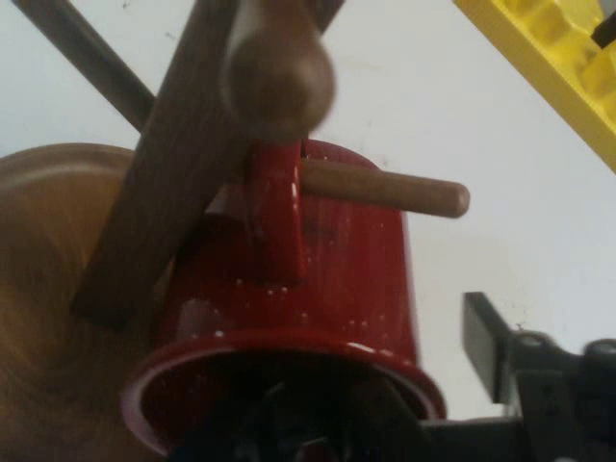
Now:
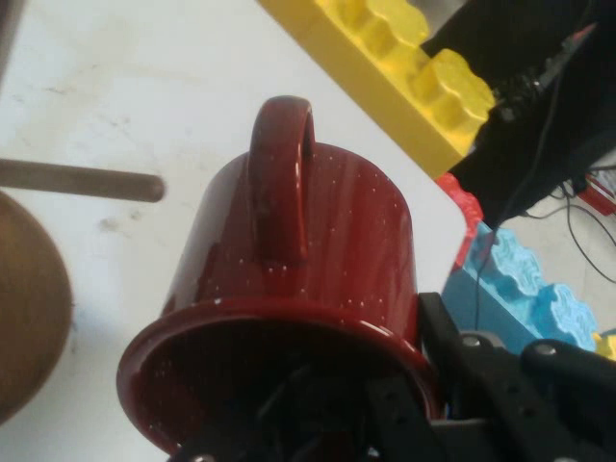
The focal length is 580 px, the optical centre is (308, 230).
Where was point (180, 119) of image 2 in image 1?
[365, 106]
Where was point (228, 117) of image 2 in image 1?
[412, 105]
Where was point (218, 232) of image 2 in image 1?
moved
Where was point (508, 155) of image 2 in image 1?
out of view
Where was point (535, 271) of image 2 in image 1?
out of view
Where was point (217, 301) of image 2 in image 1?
moved
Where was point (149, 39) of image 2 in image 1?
[334, 17]
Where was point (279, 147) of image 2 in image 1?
moved
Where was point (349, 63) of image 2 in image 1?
[510, 49]
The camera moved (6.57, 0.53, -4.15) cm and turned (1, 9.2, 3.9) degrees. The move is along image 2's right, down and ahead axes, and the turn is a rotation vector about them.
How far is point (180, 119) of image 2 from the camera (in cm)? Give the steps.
Match in image 1: (365, 106)
Lens distortion: small
Corrected for the turn = (365, 106) rotated by (-1, -9.2, -3.9) degrees = (263, 116)
Shift in x = 263 − 180 = 83 px
Pixels from centre = 263 − 308 = -45 px
Depth = (focal length × move right − pixels from centre × move ahead) / shift = (580 × 6.57 − (-45) × (-4.15)) / 83 = (3810.6 − 186.75) / 83 = 3623.85 / 83 = 43.7 cm
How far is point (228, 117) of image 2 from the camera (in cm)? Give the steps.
Match in image 1: (412, 105)
Lens distortion: small
Corrected for the turn = (412, 105) rotated by (-1, -9.2, -3.9) degrees = (309, 114)
Shift in x = 309 − 228 = 81 px
Pixels from centre = 309 − 308 = 1 px
Depth = (focal length × move right − pixels from centre × move ahead) / shift = (580 × 6.57 − 1 × (-4.15)) / 81 = (3810.6 − (-4.15)) / 81 = 3814.75 / 81 = 47.1 cm
